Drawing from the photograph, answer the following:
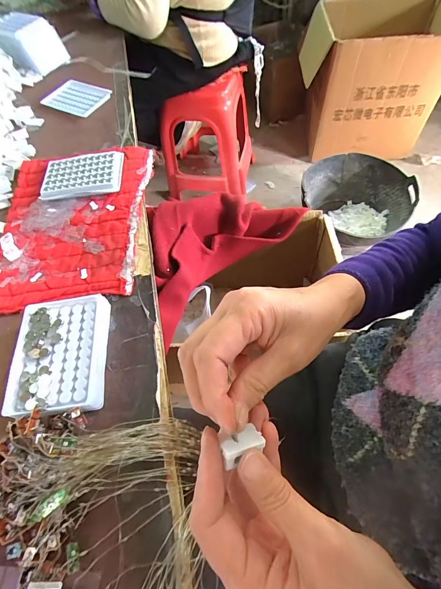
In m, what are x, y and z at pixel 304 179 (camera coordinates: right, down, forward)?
(0.350, -0.477, 1.252)

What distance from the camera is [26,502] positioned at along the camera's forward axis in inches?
10.55

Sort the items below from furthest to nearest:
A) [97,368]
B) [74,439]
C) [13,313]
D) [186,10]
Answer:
1. [186,10]
2. [13,313]
3. [97,368]
4. [74,439]

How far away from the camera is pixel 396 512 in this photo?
296 millimetres

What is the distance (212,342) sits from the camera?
170 mm

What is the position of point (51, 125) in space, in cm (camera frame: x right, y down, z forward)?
(-35.3, -35.1, 62.8)

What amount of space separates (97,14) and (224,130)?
1.730 ft

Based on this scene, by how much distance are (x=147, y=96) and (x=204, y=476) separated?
1.267 metres

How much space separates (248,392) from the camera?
0.179 m

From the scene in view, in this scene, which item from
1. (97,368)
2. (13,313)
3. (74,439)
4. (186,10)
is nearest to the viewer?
(74,439)

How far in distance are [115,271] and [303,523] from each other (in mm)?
359

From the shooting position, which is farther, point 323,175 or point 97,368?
point 323,175

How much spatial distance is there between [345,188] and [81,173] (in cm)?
113.6

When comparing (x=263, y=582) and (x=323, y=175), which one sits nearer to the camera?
(x=263, y=582)

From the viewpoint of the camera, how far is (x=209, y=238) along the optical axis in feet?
2.391

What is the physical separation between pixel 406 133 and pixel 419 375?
5.117ft

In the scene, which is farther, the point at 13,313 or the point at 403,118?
the point at 403,118

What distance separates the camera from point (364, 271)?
0.849 ft

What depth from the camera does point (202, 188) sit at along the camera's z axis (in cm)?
140.6

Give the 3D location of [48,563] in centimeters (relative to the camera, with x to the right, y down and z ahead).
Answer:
(-15.2, 23.9, 26.8)

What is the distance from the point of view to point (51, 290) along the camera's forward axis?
411mm

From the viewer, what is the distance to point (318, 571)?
14.2 centimetres

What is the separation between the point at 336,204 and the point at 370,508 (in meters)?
1.254
